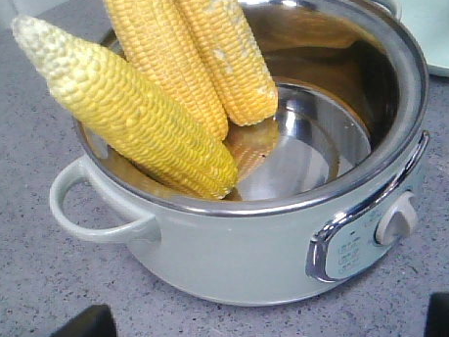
The Euclidean distance from the pot seen at (325,207) to the cob seen at (151,30) measures 17.5 cm.
Lengthwise, the corn seen at (106,92) comes in at around 17.1 cm.
The breadth of the corn seen at (106,92) is about 4.3 cm.
The cob seen at (151,30) appears at a camera distance of 33.1 cm.
